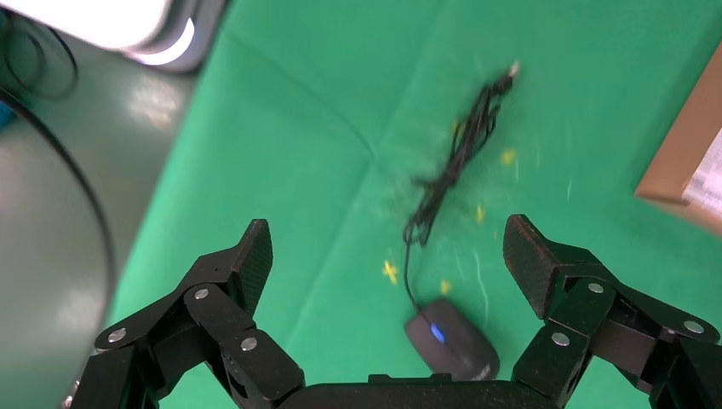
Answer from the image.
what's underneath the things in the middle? a green cloth or mat
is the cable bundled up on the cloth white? no, it's black
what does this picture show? a robot gripper is open over a green surface with a black wired computer mouse, its bundled cable, and part of a cardboard box at the right edge.
What's the camera's distance to the mouse @ 451,340? (in centimeters) 34.7 centimetres
